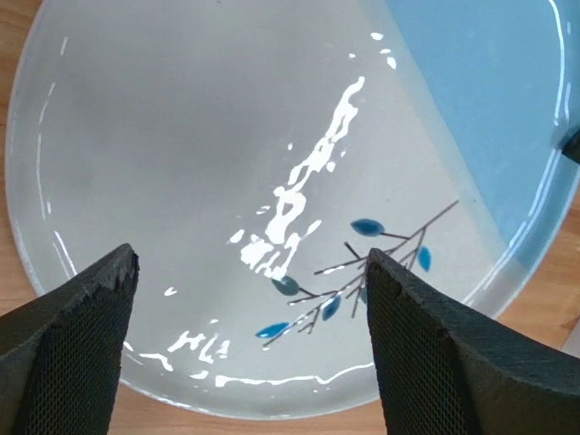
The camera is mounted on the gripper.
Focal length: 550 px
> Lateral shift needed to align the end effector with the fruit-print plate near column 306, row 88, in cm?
1.9 cm right
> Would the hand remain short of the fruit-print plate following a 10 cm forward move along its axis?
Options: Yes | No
No
